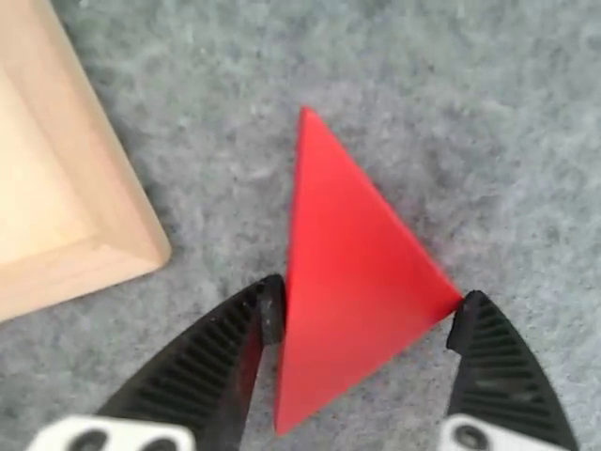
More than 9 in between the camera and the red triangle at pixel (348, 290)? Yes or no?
no
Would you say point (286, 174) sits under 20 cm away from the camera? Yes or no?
yes
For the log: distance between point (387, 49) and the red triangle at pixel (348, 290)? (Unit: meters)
~0.058 m
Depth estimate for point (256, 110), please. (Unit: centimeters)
~9.4 cm
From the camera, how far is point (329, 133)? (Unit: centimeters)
~9.4 cm
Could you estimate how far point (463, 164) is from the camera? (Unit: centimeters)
~10.7 cm
